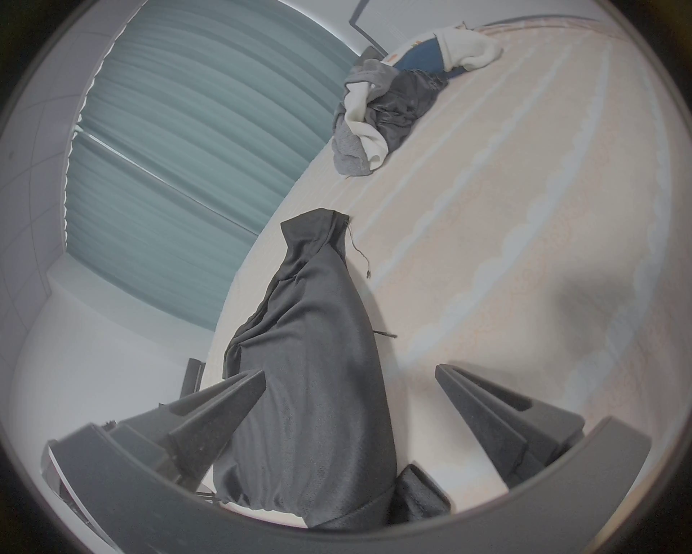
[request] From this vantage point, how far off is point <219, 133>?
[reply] Roughly 1.021 m.
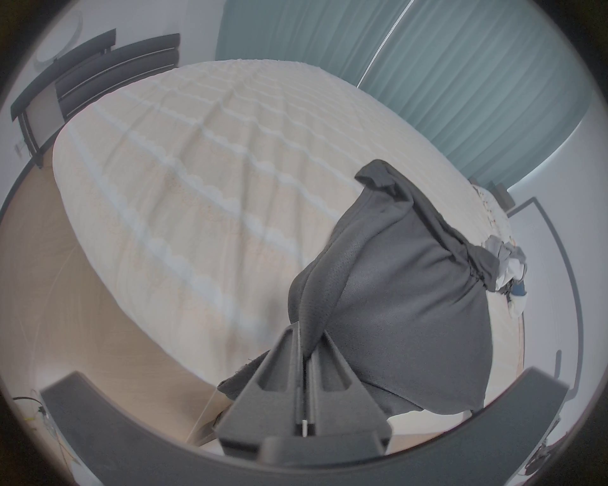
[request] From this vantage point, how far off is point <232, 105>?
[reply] Roughly 0.229 m.
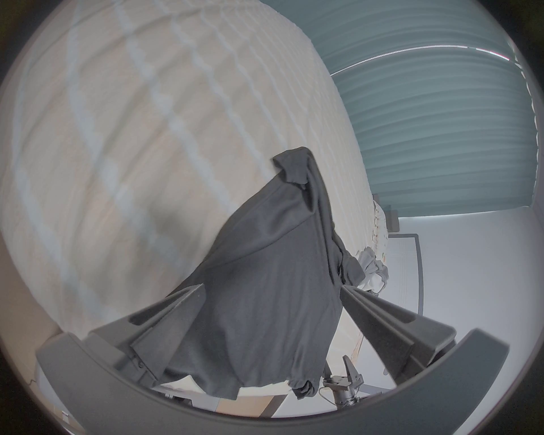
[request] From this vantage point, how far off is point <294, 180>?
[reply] Roughly 0.211 m.
